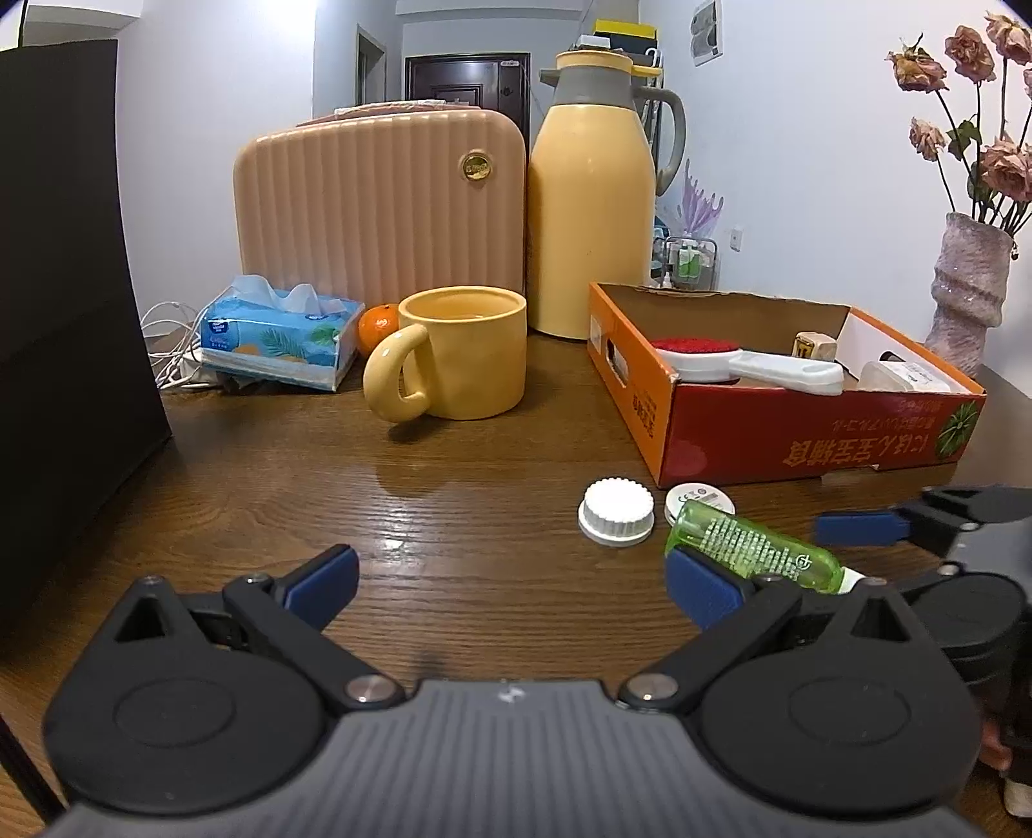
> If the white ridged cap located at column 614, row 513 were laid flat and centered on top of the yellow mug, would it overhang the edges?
No.
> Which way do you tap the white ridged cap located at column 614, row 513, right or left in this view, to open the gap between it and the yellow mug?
Right.
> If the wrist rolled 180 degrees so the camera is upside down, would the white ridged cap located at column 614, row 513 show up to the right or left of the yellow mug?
Left.
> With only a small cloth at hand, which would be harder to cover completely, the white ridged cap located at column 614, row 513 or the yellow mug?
The yellow mug.
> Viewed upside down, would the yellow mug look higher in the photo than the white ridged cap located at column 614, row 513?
No.
